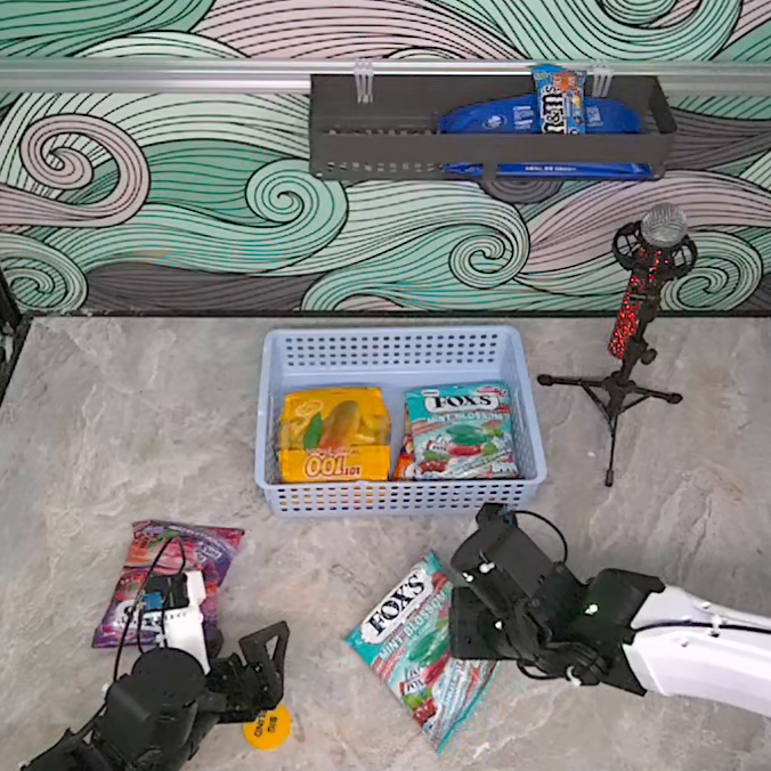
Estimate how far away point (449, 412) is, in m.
1.076
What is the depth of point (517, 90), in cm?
96.8
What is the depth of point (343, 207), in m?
1.146
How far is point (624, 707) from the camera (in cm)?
86.9
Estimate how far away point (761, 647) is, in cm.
52.4
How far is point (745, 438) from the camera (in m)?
1.097
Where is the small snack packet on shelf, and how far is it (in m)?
(561, 89), 0.925 m
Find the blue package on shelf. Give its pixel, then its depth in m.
(603, 115), 0.945 m
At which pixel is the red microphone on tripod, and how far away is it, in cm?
(659, 248), 96.0 cm
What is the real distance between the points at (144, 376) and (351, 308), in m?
0.326
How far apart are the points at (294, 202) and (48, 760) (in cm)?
75.1
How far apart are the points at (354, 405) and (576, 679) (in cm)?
51.1
